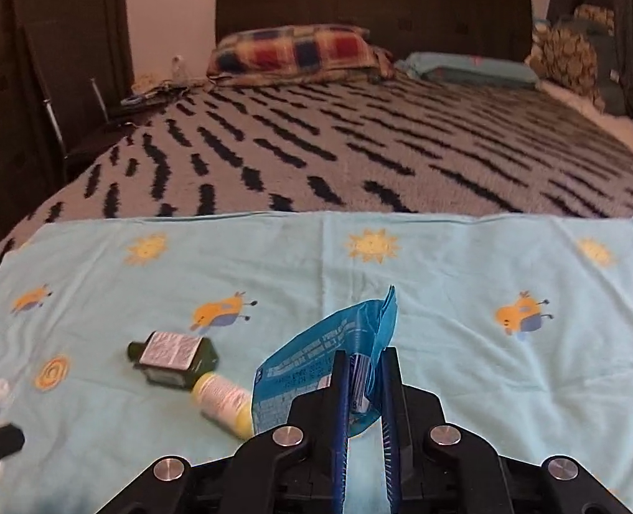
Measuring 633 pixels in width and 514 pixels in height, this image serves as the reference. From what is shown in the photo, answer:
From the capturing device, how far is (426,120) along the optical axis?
2.792 ft

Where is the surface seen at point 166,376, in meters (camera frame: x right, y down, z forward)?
(-0.124, 0.096, 0.286)

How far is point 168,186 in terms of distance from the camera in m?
0.642

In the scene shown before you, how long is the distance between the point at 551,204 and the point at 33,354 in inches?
27.83

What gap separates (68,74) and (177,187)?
1205mm

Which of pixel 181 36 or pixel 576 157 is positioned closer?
pixel 576 157

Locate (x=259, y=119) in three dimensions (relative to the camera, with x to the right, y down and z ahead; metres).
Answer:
(-0.156, -0.364, 0.971)

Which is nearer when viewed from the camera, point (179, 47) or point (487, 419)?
point (487, 419)

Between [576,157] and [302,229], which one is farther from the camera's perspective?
[576,157]

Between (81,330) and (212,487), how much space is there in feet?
1.214

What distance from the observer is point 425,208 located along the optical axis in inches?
19.46

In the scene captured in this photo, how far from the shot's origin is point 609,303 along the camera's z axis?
0.308 metres

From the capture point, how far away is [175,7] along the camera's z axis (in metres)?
1.539

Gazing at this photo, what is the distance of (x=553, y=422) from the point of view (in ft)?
0.715

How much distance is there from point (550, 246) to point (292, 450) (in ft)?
1.447

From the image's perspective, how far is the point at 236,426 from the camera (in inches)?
9.45

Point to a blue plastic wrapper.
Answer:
(324, 358)

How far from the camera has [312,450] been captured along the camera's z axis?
0.071 m
